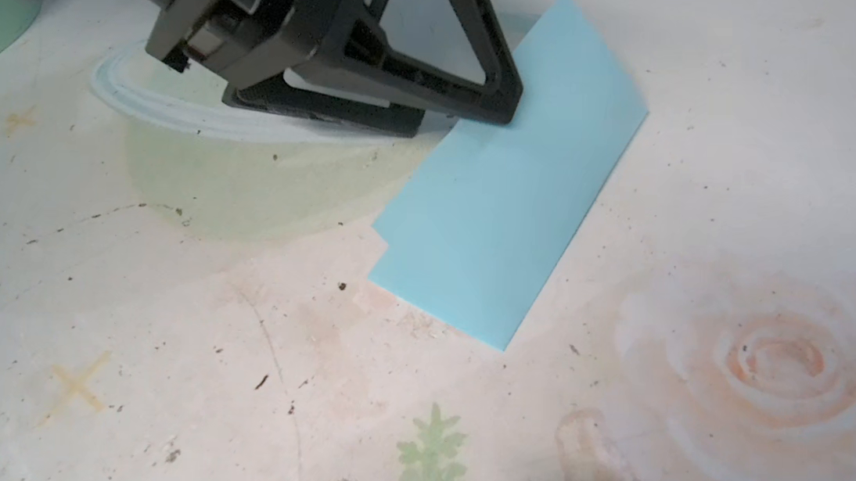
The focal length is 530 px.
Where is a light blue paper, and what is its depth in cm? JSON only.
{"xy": [481, 221], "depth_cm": 19.4}
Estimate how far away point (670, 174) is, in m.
0.207
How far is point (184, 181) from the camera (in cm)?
25.0
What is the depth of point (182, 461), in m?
0.179
